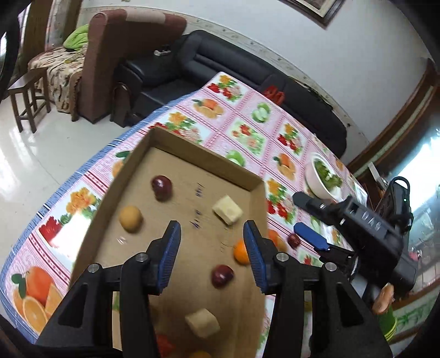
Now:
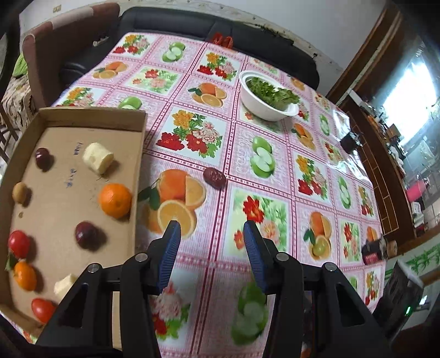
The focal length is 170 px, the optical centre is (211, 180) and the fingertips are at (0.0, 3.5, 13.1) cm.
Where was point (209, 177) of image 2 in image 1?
[293, 240]
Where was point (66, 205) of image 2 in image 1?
[195, 246]
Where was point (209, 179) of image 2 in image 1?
[292, 241]
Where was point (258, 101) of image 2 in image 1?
[320, 183]
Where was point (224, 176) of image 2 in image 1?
[299, 241]
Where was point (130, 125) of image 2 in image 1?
[245, 185]
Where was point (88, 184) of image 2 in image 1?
[217, 231]
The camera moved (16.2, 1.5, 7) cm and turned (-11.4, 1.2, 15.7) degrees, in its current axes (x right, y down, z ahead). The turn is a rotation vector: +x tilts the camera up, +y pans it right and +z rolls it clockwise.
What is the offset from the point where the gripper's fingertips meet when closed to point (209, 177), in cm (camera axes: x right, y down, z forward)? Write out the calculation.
In image 1: (293, 240)
Lens distortion: too large to triangulate
Depth ~ 21.7 cm
Right of the camera = (x - centre x) * depth / focal length = (209 - 211) * 21.7 / 170 = -0.3 cm
Down from the camera = (y - centre y) * depth / focal length = (177 - 180) * 21.7 / 170 = -0.4 cm
Offset = (right, down, depth) - fingertips = (-0.3, -0.4, 21.7) - (0.0, 3.5, 13.1) = (-0.3, -3.9, 8.6) cm
Between the fingers? no
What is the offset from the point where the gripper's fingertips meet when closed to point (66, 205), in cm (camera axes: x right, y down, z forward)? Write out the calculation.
In image 1: (195, 246)
Lens distortion: too large to triangulate
Depth ~ 14.5 cm
Right of the camera ~ -17.2 cm
Down from the camera ~ 3.0 cm
Offset = (right, down, depth) - fingertips = (-17.2, 3.0, 14.5) - (0.0, 3.5, 13.1) = (-17.2, -0.5, 1.4) cm
Between the fingers? no
